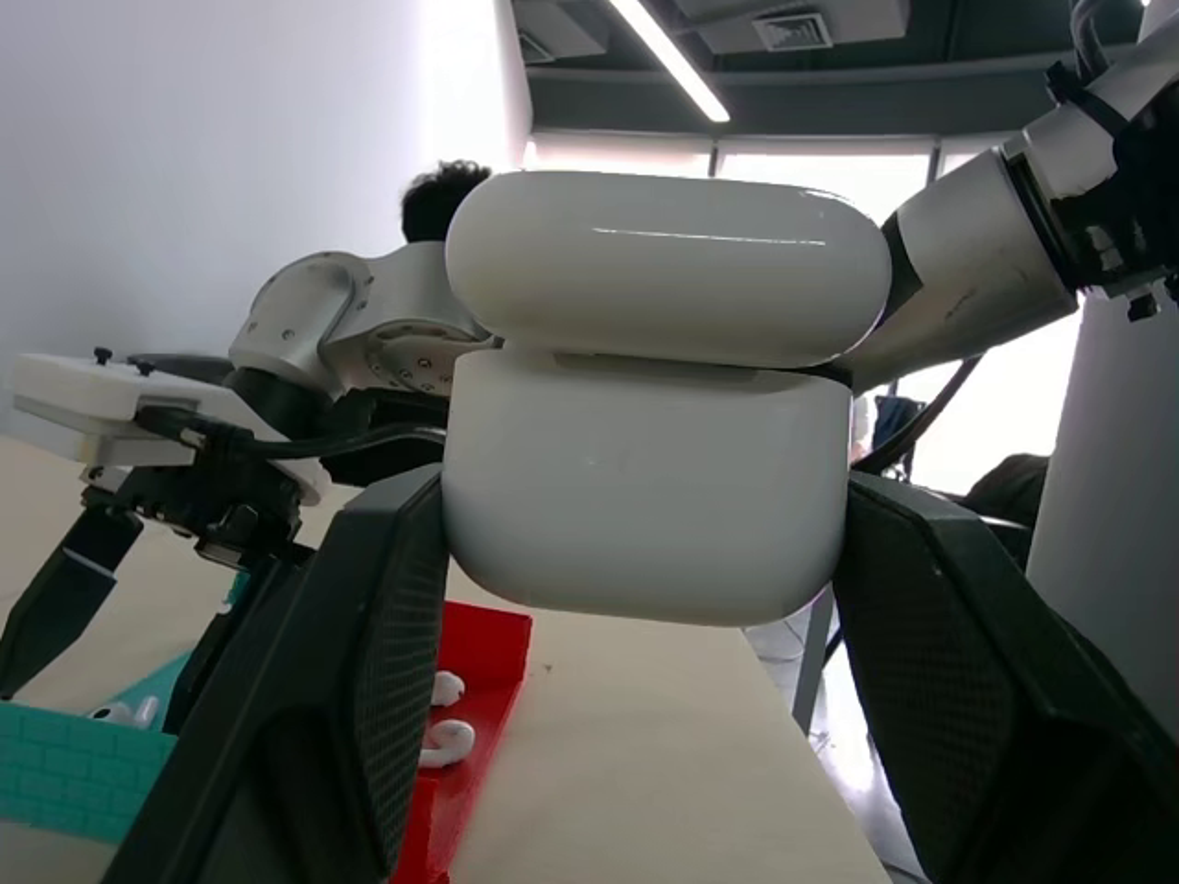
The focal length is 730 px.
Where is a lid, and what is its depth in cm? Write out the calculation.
Pixel: (667, 264)
Opposite edges: (446, 252), (888, 284)
Apparent size = √((888 − 446)² + (284 − 252)²) = 443 px
True size ≈ 5.0 cm
Depth = focal length × true size ÷ apparent size = 730 × 5.0 ÷ 443 = 8.2 cm
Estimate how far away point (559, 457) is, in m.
0.087
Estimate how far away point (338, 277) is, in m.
0.309
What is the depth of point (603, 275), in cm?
7.9
